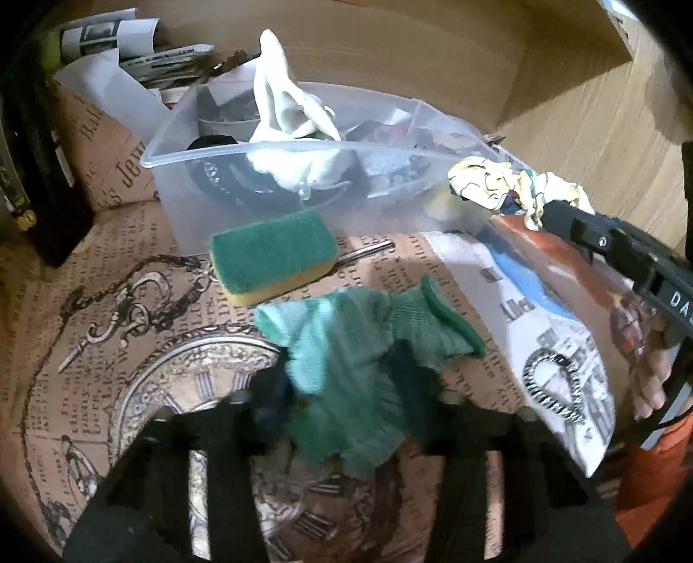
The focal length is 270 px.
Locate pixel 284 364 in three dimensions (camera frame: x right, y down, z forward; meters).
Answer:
(-0.024, 0.032, 0.097)

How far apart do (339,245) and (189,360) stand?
4.57 inches

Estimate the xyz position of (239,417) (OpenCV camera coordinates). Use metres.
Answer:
(-0.030, 0.039, 0.064)

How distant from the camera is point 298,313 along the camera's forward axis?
0.11 m

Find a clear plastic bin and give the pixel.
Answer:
(243, 150)

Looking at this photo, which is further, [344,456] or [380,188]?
[380,188]

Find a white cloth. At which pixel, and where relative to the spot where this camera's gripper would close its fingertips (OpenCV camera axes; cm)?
[286, 117], offset (-3.6, -13.4, 0.8)

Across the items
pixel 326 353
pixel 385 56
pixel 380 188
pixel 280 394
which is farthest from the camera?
pixel 385 56

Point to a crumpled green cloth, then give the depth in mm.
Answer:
[347, 355], 103 mm

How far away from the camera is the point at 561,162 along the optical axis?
29.7cm

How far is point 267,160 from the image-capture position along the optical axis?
112 millimetres

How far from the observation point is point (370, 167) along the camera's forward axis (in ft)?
0.45

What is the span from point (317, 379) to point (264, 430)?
34 millimetres

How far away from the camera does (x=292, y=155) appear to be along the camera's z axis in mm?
114

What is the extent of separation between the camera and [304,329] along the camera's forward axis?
0.10 meters

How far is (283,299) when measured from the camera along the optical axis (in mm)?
145

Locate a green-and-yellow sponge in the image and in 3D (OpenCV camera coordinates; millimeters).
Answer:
(273,260), at (-35, -9, 125)

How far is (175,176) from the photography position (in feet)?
0.32

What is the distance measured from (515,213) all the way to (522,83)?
1.447ft

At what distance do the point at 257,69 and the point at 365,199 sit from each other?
0.12 metres

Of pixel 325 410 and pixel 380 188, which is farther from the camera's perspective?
pixel 380 188
